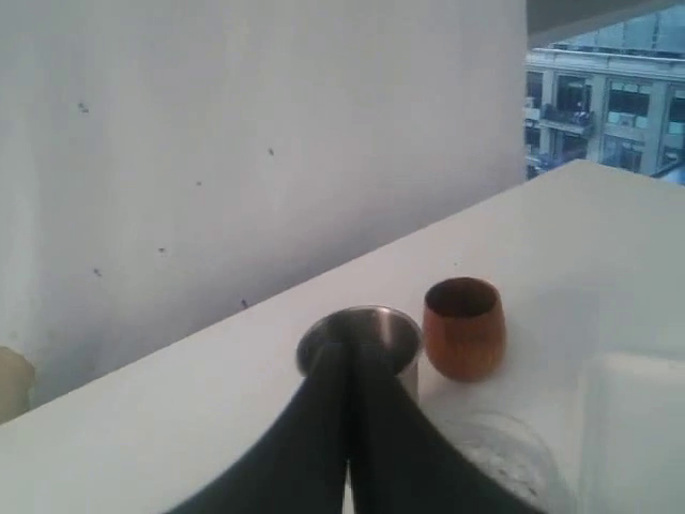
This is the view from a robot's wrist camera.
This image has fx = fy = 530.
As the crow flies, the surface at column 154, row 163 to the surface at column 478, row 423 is 42.6 centimetres.
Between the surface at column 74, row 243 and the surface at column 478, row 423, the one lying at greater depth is the surface at column 74, row 243.
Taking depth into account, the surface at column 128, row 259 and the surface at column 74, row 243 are 6.0 centimetres apart.
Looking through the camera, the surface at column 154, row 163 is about 58.8 centimetres away.
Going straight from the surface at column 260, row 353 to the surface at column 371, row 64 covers 38.9 centimetres.
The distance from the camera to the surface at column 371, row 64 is 68.6 centimetres.
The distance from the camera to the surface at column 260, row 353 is 60.1 centimetres.
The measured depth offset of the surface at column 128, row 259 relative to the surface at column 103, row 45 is 8.3 centimetres.
